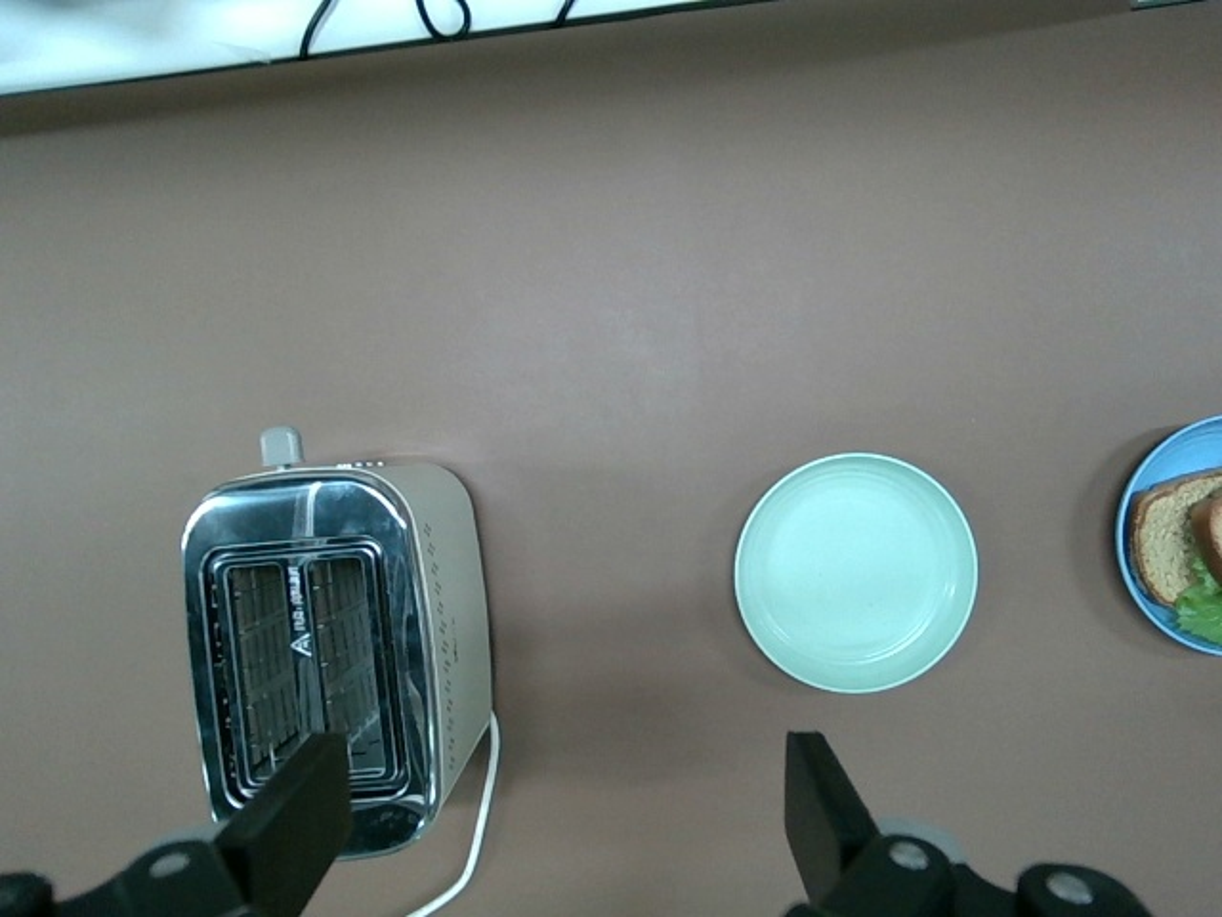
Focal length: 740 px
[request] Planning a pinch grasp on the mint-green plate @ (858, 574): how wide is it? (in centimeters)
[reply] 20.1 cm.
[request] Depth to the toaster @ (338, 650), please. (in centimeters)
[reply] 47.9 cm.
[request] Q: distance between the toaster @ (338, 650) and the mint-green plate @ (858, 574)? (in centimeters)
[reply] 41.0 cm.
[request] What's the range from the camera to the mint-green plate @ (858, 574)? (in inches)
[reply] 24.5 in.
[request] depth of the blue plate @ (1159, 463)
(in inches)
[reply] 23.7 in.
